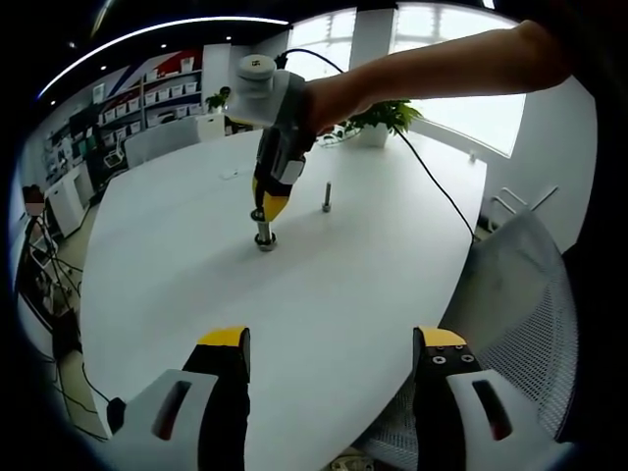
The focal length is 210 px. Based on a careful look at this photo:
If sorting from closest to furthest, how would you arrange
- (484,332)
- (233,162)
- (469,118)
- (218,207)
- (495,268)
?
(484,332) < (495,268) < (218,207) < (233,162) < (469,118)

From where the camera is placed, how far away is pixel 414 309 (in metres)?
0.246

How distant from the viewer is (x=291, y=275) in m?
0.276

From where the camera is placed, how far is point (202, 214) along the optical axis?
367 mm

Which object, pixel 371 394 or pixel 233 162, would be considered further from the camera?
pixel 233 162

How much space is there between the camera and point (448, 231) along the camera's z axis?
0.402m

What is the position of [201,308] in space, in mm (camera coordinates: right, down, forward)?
(-154, 85, 215)

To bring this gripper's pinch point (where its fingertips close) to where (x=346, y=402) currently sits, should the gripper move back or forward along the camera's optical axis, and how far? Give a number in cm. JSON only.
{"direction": "forward", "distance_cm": 3.9}

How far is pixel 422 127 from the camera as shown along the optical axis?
198.6 centimetres

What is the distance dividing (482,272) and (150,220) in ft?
2.232

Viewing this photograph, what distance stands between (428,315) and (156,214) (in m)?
0.556

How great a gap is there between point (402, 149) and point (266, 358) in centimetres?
109.1

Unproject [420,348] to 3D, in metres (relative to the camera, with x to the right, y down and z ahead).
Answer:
(0.047, 0.054, 0.085)

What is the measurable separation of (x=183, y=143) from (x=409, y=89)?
1127mm

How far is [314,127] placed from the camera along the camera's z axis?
0.200 metres

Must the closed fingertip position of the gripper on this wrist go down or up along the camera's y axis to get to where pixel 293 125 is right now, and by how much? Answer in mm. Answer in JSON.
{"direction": "up", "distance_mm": 177}

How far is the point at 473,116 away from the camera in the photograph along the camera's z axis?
1536mm

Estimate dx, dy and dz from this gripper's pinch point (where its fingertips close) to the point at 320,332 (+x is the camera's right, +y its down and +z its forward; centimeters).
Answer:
(-1.0, 4.4, 10.0)

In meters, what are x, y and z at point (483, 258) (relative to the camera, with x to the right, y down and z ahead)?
(0.305, 0.036, 0.318)

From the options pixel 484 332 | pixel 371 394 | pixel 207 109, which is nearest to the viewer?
pixel 371 394

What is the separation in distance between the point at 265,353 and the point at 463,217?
532mm

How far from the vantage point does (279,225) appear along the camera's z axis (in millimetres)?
360

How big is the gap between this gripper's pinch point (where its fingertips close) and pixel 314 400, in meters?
0.103

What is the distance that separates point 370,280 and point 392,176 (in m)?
0.445

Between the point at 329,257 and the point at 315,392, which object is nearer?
the point at 315,392

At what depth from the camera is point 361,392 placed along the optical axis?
163 millimetres

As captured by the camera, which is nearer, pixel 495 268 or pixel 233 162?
pixel 495 268
